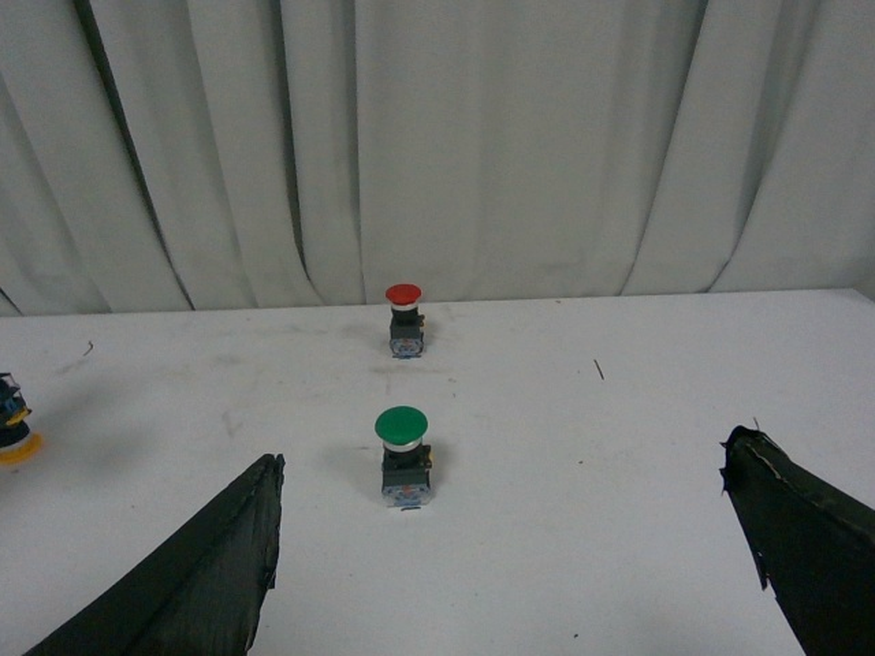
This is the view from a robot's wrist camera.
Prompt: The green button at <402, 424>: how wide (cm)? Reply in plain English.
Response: 3.6 cm wide.

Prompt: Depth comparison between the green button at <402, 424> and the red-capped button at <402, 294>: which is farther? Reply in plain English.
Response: The red-capped button is farther.

